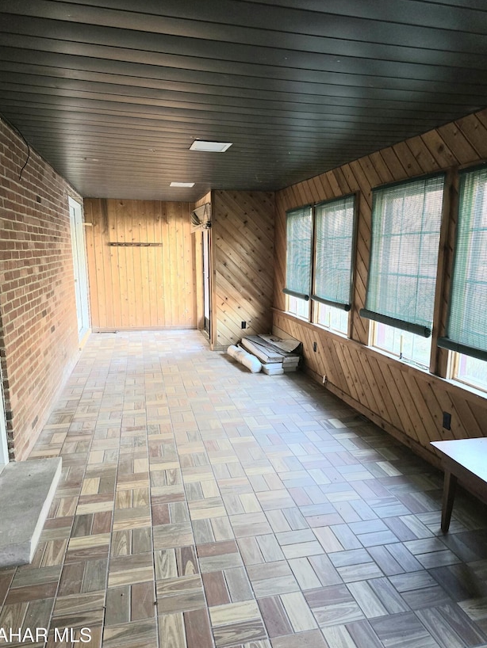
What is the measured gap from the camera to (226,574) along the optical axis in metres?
2.00

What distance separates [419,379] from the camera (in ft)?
10.3

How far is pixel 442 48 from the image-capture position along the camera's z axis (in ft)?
6.05

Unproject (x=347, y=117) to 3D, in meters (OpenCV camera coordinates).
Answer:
(0.68, -1.35, 2.81)

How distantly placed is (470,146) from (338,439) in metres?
2.29

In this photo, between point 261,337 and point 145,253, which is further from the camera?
point 145,253

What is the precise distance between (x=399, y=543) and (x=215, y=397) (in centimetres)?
250

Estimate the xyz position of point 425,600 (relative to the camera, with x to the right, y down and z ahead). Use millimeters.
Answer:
(797, 1210, 1856)

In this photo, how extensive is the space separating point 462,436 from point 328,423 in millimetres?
1244

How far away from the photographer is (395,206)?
340 centimetres

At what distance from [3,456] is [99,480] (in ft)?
2.04

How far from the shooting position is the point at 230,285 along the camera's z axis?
6.34 meters

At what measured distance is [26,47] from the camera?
1.86 metres

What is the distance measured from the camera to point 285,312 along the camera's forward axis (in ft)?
19.7

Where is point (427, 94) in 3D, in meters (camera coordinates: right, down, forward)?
(1.01, -1.26, 2.36)

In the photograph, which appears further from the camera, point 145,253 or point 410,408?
point 145,253

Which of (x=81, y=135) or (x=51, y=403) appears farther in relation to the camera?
(x=51, y=403)

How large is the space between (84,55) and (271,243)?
457cm

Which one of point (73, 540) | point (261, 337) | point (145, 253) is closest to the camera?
point (73, 540)

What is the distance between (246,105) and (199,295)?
5.44 m

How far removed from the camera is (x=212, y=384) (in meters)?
4.83

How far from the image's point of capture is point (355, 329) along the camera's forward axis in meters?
4.08

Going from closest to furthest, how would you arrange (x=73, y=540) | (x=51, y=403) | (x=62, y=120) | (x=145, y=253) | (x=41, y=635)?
(x=41, y=635)
(x=73, y=540)
(x=62, y=120)
(x=51, y=403)
(x=145, y=253)
